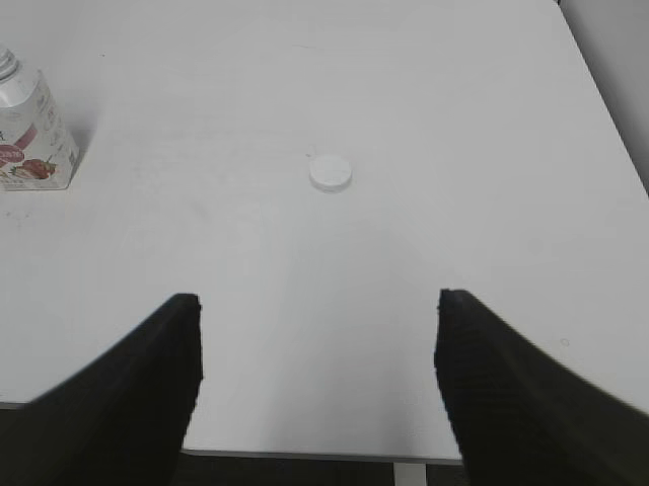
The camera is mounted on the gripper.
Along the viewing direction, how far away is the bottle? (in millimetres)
422 mm
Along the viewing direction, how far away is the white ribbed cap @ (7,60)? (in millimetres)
369 mm
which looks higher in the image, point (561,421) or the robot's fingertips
The robot's fingertips
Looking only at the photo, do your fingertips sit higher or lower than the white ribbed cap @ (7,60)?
Lower
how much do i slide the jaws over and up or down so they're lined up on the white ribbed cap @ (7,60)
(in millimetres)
Left by 226 mm, up by 31 mm
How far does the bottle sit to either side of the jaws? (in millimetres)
Left by 232 mm
